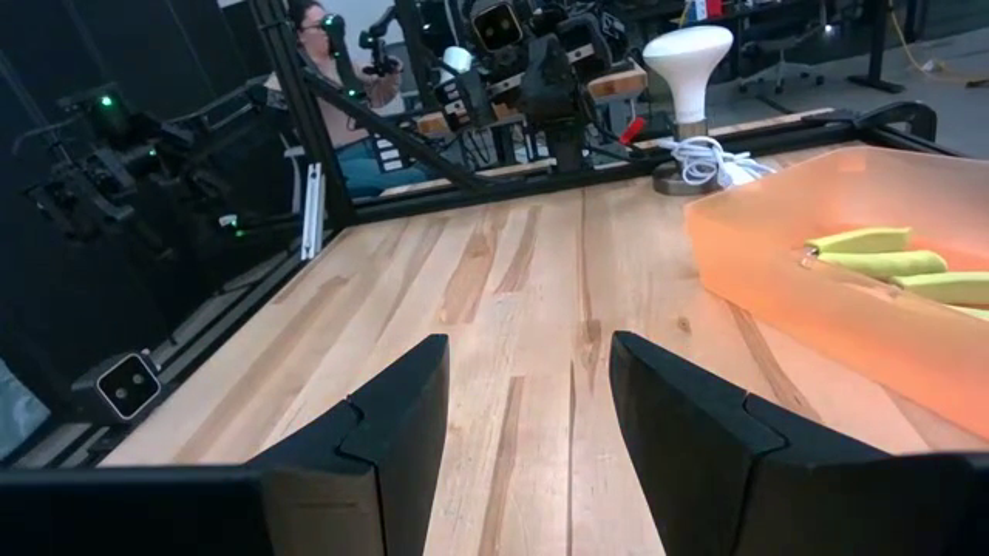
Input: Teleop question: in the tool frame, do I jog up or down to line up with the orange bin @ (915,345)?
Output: down
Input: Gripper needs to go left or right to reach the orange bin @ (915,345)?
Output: right
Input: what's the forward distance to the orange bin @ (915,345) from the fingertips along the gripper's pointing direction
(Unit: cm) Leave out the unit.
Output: 12.8
